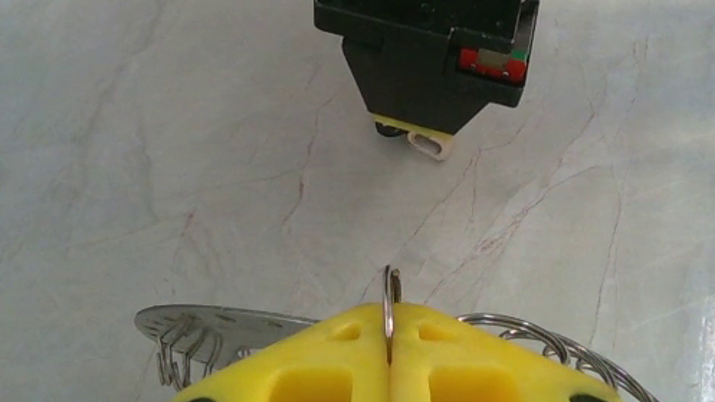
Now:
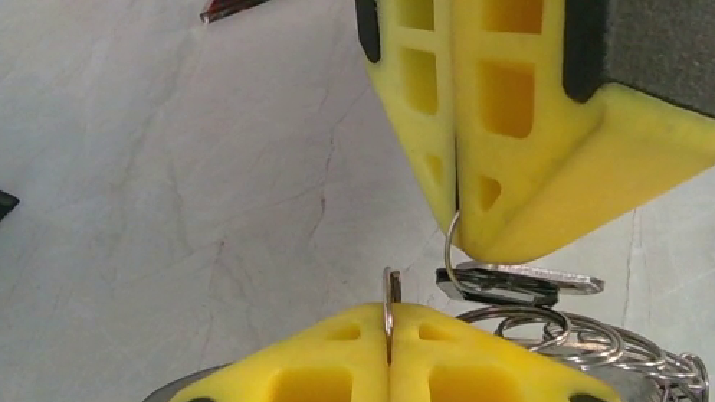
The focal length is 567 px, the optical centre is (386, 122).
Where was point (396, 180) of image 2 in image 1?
[379, 175]
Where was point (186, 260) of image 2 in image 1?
[150, 228]
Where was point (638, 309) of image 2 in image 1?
[603, 339]
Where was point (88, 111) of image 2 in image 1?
[52, 49]
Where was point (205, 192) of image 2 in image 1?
[176, 158]
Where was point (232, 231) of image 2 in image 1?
[202, 204]
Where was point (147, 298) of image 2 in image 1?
[104, 264]
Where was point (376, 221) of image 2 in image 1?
[354, 214]
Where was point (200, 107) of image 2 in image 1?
[178, 64]
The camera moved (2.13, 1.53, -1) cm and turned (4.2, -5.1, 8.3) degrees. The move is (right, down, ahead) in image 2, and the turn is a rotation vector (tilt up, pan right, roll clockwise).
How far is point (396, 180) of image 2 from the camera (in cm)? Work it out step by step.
Same point in image 1: (379, 175)
Lens distortion: small
Corrected for the turn = (379, 175) rotated by (-4.2, 5.1, -8.3) degrees = (440, 214)
Parallax in x = 440 - 396 = 44 px
Pixels from centre = 440 - 386 = 54 px
Depth = (focal length · move right - pixels from centre · move ahead) / parallax = (567 · 2.13 - 54 · (-1)) / 44 = (1207.71 - (-54)) / 44 = 1261.71 / 44 = 28.7 cm
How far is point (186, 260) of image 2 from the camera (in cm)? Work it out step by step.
Same point in image 1: (150, 228)
Lens distortion: small
Corrected for the turn = (150, 228) rotated by (-4.2, 5.1, -8.3) degrees = (224, 297)
Parallax in x = 224 - 186 = 38 px
Pixels from centre = 224 - 386 = -162 px
Depth = (focal length · move right - pixels from centre · move ahead) / parallax = (567 · 2.13 - (-162) · (-1)) / 38 = (1207.71 - 162) / 38 = 1045.71 / 38 = 27.5 cm
